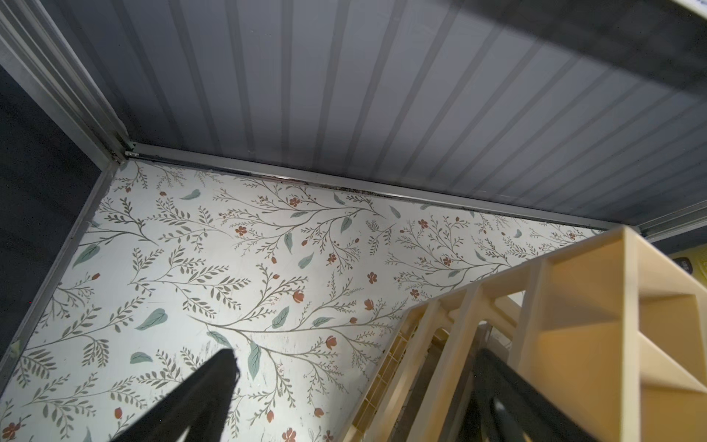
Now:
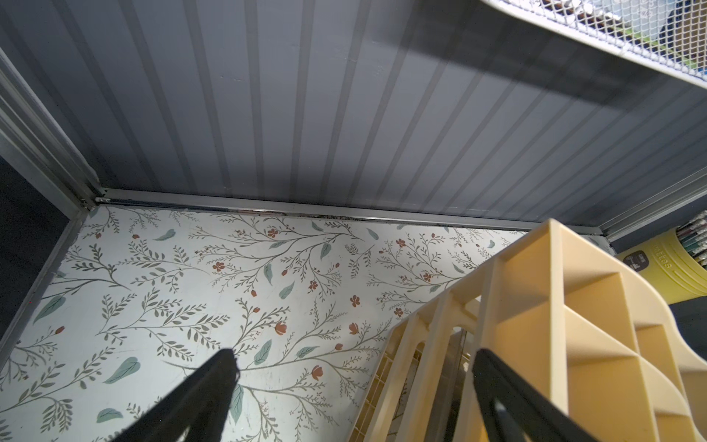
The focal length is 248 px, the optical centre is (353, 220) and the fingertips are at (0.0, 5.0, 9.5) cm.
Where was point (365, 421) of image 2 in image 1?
[376, 394]
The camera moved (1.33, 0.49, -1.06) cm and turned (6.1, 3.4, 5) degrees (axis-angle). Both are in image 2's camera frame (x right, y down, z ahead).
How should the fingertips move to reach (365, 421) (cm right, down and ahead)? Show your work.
In image 1: (376, 394)
Lens distortion: small, but non-square pixels can throw off triangulation
Estimated depth ≈ 29.8 cm
Right of the camera ≈ 1.5 cm
Down from the camera ≈ 22.7 cm
From the fingertips = (right, down, depth) - fingertips = (1.5, 22.7, 29.8) - (0.0, 5.0, 9.5) = (1.5, 17.7, 20.3) cm
Would closing now pinch that exact spot? no
